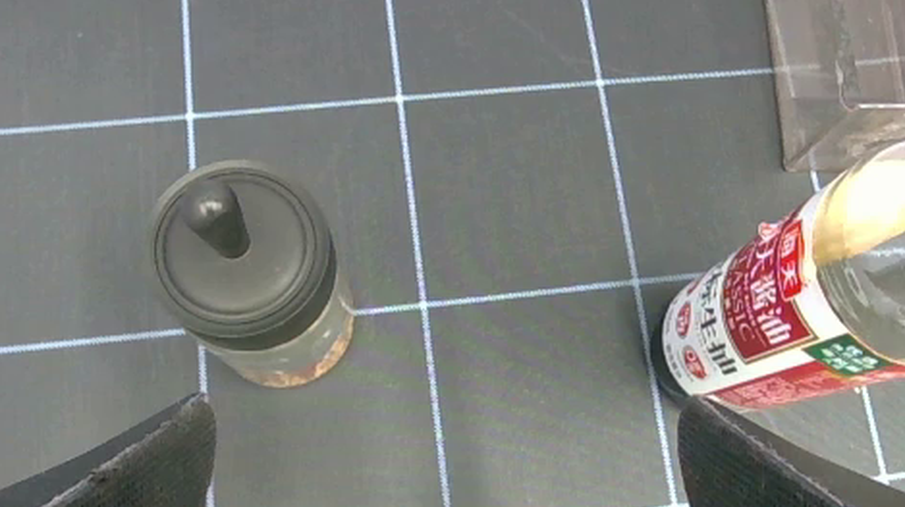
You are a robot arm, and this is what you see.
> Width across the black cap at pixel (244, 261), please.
5.6 cm.
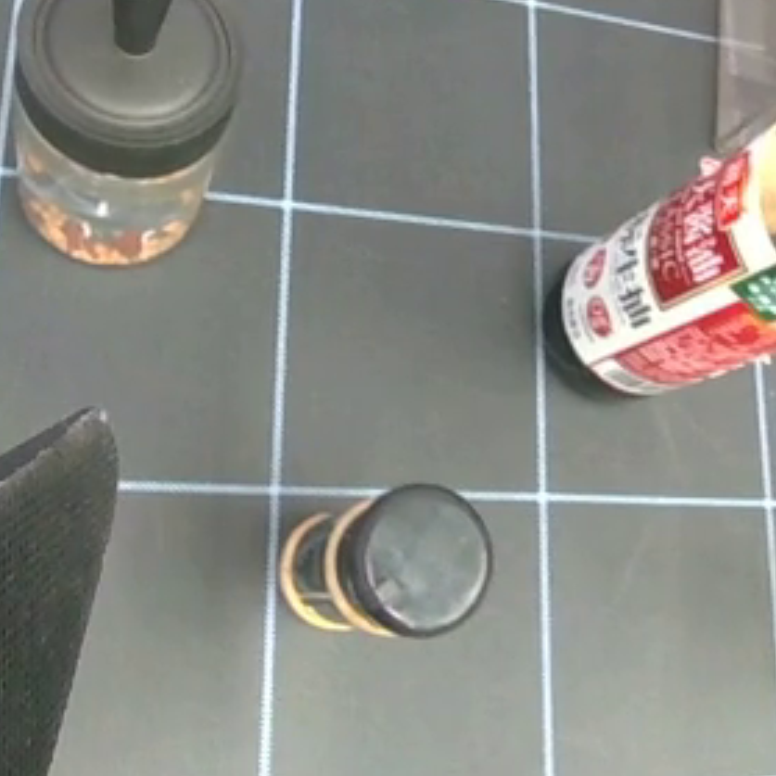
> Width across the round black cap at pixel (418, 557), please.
4.0 cm.
